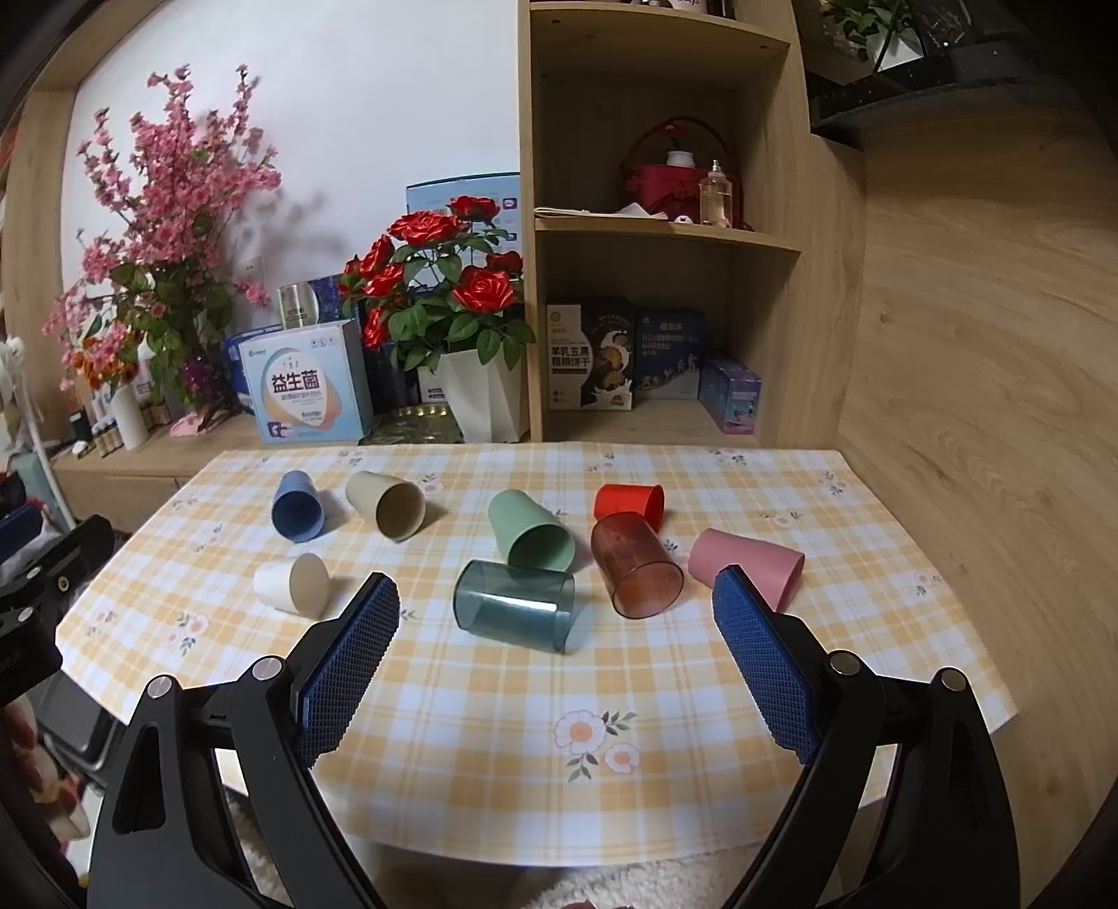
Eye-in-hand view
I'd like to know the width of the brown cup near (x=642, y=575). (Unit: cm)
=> 5.9 centimetres
